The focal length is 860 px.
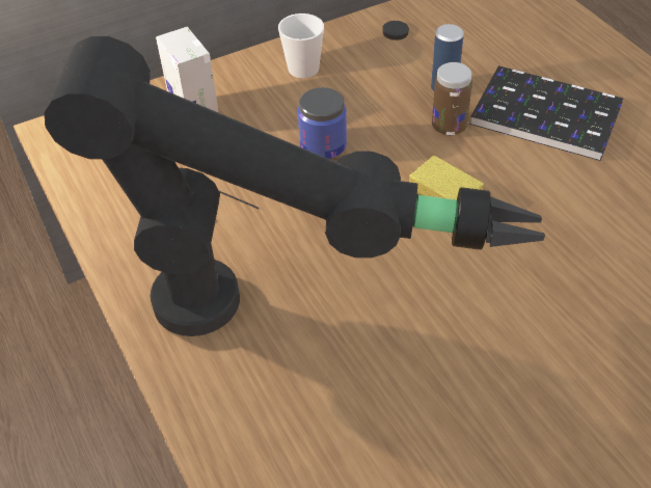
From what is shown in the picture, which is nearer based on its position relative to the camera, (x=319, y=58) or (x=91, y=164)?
(x=91, y=164)

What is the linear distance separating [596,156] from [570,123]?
0.283 ft

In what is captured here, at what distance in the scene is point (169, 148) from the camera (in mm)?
1056

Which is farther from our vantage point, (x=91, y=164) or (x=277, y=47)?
(x=277, y=47)

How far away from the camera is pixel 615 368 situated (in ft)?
4.062

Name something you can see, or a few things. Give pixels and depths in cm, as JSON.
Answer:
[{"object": "cup", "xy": [301, 51], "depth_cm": 164.9}, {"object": "cap", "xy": [396, 30], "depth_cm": 178.9}, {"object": "box", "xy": [187, 68], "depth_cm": 149.1}, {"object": "jar", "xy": [323, 122], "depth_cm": 148.3}]

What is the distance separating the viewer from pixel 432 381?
123.4 cm

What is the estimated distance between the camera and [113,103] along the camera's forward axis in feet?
3.228

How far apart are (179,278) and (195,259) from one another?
0.248ft

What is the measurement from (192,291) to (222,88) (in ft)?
1.875

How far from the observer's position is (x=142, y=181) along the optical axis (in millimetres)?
1096

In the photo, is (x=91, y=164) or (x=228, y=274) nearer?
(x=228, y=274)

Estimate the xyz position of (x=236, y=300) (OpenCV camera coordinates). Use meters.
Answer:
(-0.136, 0.086, 1.311)

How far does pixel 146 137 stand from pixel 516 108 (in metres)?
0.812

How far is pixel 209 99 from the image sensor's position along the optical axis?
1.560 metres

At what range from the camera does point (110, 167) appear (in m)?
1.088

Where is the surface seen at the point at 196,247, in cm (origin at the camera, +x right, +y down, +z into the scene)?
(-17.3, 0.5, 115.9)

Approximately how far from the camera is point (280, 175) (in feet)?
3.608
